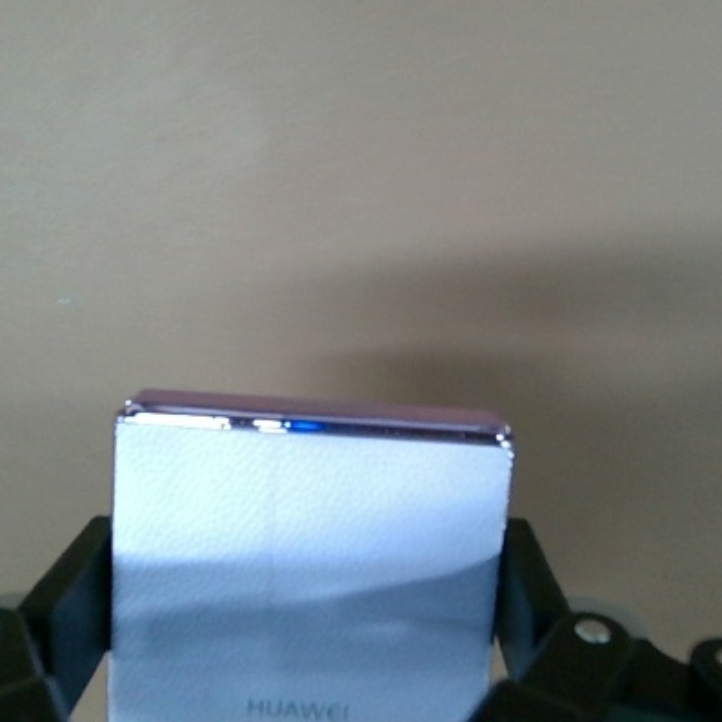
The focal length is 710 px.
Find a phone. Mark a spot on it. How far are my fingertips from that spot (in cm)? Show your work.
Where the fingertips would meet: at (316, 544), depth ≈ 16.4 cm
Phone: at (308, 544), depth ≈ 13.1 cm
Ahead = object depth - fingertip depth = 13.1 - 16.4 = -3.3 cm
Right of the fingertips ≈ 0.1 cm
Down from the fingertips ≈ -1.2 cm
Total distance = √(ahead² + right² + down²) = √((-3.3)² + 0.1² + (-1.2)²) = 3.5 cm
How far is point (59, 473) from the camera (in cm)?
27.0
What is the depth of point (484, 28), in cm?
24.7
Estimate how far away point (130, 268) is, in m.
0.26
